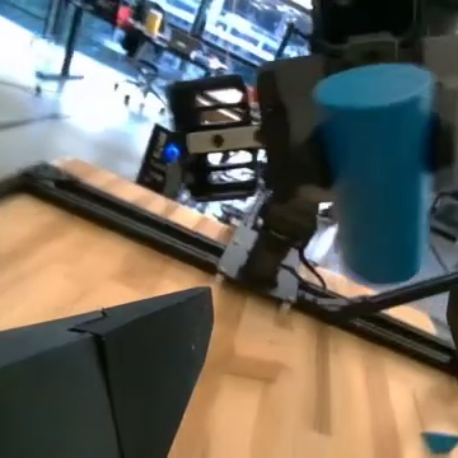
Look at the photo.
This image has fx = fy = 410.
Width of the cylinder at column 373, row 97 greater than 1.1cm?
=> yes
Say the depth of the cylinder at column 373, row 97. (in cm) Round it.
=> 10
